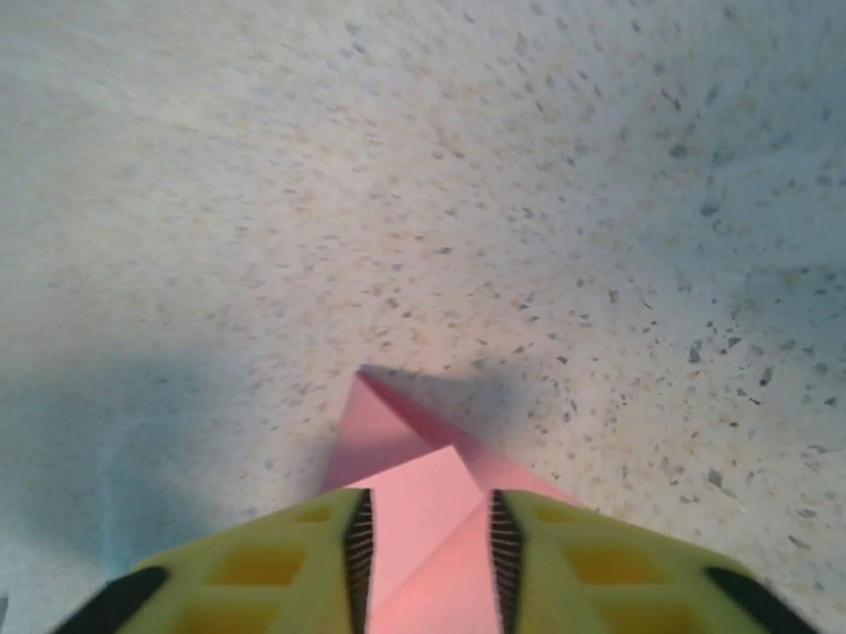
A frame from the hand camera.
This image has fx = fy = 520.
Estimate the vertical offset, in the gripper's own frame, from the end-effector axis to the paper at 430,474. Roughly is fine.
4 centimeters down.
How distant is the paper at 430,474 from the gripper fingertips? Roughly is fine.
7 centimeters.
